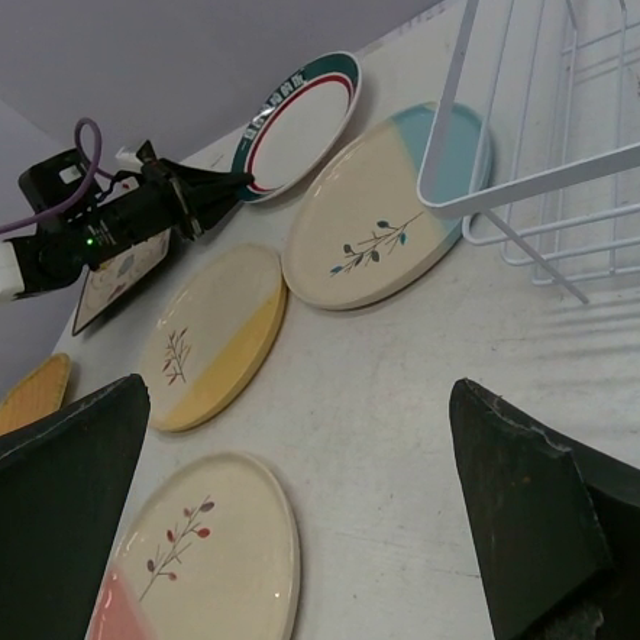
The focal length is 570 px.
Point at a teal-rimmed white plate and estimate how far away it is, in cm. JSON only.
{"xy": [307, 112], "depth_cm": 66.9}
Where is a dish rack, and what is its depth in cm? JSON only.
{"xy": [626, 90], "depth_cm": 37.1}
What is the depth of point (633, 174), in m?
0.334
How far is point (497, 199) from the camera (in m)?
0.233
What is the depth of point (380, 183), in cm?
49.5
